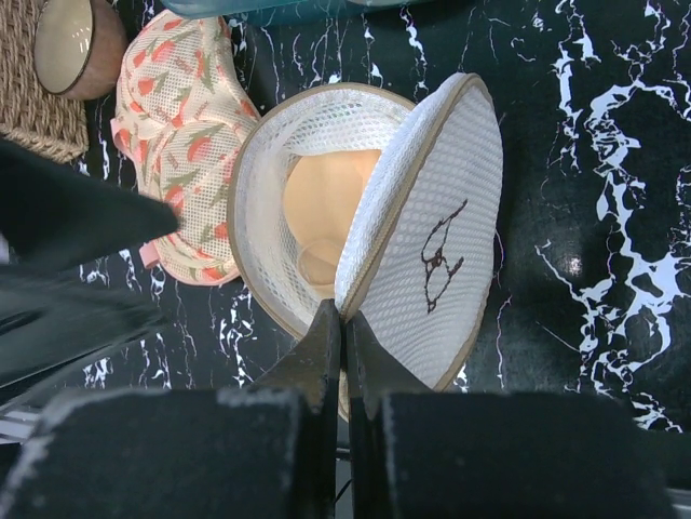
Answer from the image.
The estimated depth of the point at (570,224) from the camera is 0.280 metres.
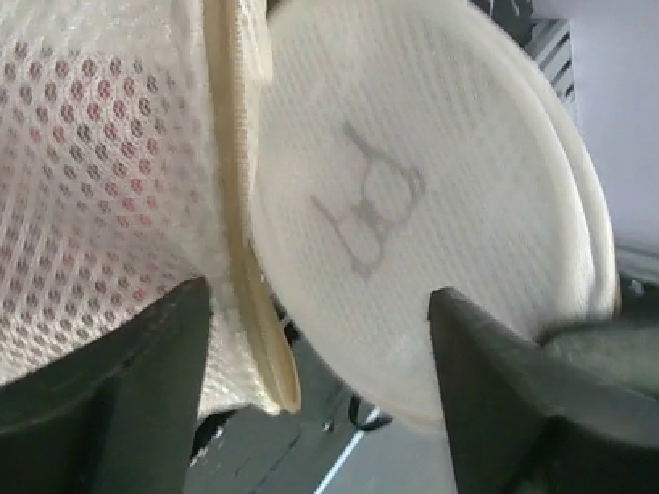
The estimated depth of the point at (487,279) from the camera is 0.180 metres.
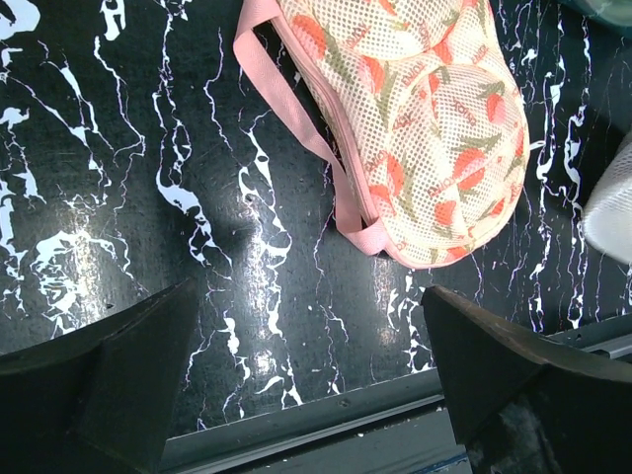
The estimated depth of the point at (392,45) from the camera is 0.258 metres.
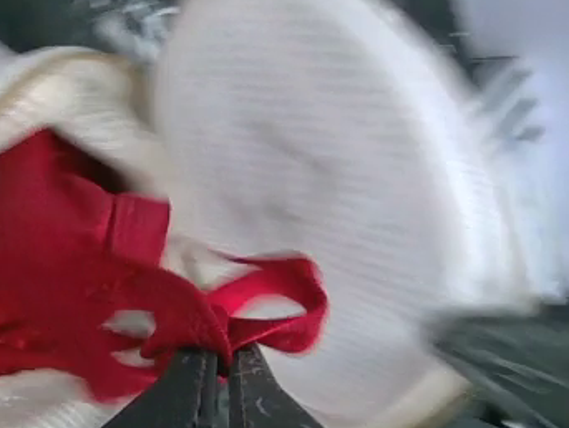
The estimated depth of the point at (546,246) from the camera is 0.678 metres.
